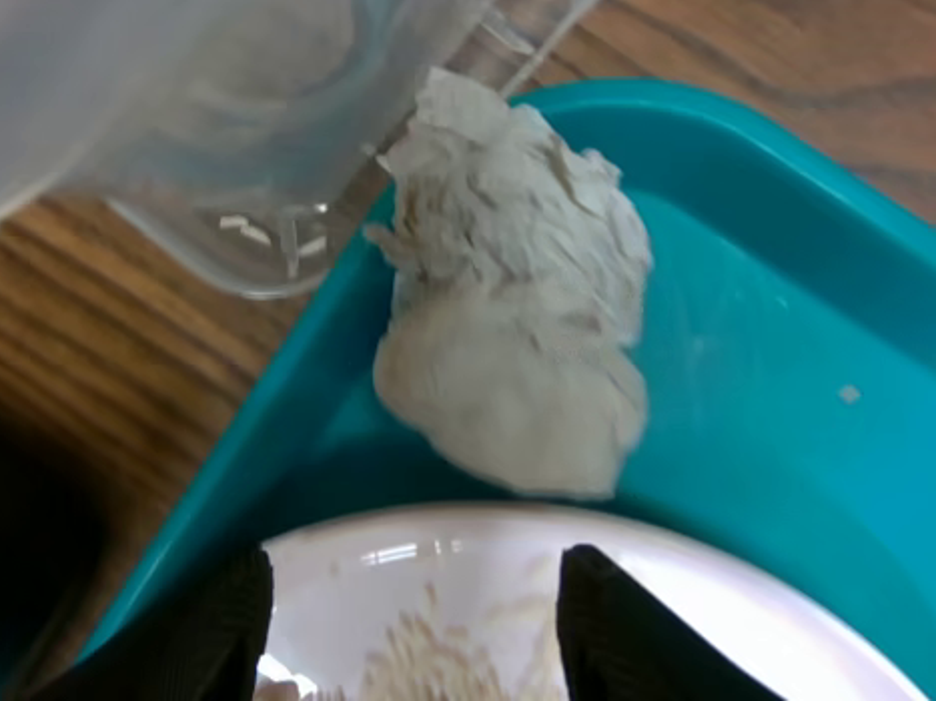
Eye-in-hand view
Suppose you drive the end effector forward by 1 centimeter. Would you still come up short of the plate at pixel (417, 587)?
Yes.
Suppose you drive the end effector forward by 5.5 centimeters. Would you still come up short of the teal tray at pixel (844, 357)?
No.
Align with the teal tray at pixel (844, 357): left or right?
right
